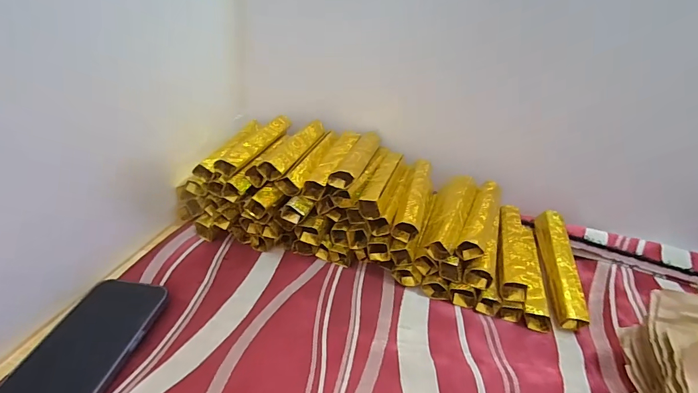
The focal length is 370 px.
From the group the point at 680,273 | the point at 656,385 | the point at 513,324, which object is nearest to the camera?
the point at 656,385

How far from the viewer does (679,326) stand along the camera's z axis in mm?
267

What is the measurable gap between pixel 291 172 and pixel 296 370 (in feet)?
0.608

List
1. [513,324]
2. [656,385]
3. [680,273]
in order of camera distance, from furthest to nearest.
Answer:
[680,273]
[513,324]
[656,385]

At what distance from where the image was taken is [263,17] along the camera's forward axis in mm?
556

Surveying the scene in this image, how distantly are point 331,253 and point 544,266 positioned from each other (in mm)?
220

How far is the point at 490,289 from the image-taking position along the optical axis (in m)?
0.346

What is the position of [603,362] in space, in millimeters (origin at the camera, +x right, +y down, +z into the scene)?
(210, 137, 309)

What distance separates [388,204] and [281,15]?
36.0cm

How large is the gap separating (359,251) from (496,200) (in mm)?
160

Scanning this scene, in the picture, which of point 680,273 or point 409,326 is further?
point 680,273

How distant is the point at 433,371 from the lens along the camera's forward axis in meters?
0.295

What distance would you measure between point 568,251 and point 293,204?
0.282 m

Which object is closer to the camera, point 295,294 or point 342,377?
point 342,377

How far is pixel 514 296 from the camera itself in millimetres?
341

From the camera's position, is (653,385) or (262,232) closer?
(653,385)

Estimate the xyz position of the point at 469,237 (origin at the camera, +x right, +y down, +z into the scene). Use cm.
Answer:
(11.1, 3.8, 34.6)

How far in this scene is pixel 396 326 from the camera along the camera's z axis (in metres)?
0.336

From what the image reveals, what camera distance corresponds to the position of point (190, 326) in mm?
329

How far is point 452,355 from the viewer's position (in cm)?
31.1

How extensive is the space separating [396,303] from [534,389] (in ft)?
0.420

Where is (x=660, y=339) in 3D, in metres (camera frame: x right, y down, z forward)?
(0.222, 0.102, 0.267)

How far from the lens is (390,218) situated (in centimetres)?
37.4
